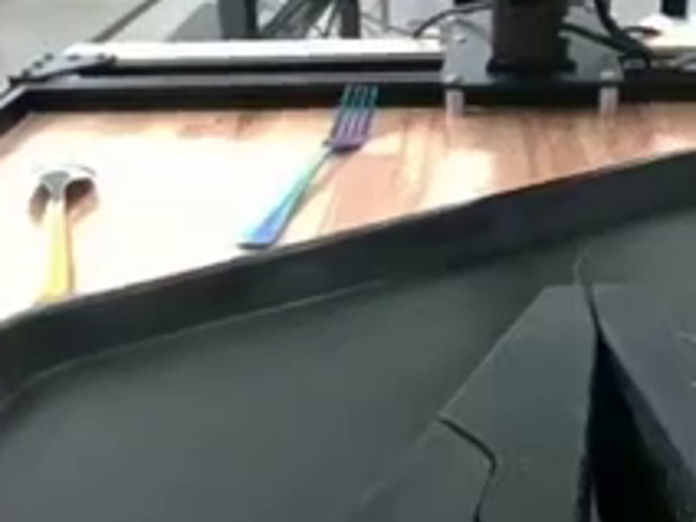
> Need depth of pixel (264, 326) from the camera. In mm, please. Tell me briefly.
Depth: 497 mm.
> distance camera pixel (339, 132)
In mm, please. Tell me briefly.
722 mm, roughly.
> In this image, is pixel (579, 116) over 1000 mm away from the camera? Answer yes or no.
no
> What's the z-distance of pixel (356, 441) from the camera? In mm, please. Tell me briefly.
Pixel (356, 441) sits about 412 mm away.
